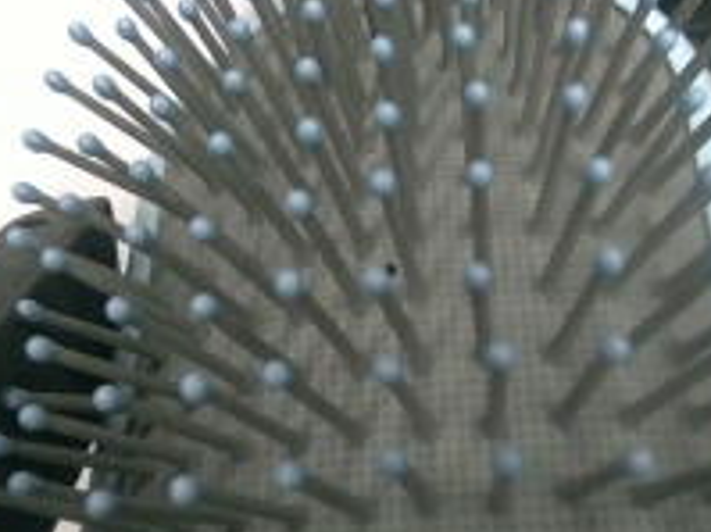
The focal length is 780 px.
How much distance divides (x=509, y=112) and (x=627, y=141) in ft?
0.046

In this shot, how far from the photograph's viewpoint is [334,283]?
0.088 metres

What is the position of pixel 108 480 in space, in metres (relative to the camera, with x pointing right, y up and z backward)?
(-0.027, -0.024, -0.086)

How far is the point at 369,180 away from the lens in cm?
9.0

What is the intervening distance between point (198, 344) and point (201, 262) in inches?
0.42

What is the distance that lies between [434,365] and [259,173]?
30 millimetres

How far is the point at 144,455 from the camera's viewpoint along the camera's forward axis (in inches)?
3.39

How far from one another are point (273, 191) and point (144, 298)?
0.064 ft

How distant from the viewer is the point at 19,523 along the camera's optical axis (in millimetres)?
77

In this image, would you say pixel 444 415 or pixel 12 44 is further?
pixel 12 44

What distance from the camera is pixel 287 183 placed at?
0.091 metres

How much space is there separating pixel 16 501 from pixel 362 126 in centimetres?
5.4

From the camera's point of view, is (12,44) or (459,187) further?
(12,44)

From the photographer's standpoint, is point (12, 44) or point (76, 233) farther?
point (12, 44)

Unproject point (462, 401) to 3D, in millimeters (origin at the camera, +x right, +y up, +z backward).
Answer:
(12, -15, -85)

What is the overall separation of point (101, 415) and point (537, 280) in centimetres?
5.0

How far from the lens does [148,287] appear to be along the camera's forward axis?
88mm

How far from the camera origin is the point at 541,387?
3.30 inches

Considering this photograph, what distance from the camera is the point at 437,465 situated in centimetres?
8.3

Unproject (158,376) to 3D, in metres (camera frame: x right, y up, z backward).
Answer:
(-0.021, -0.012, -0.083)

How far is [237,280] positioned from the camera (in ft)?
0.294
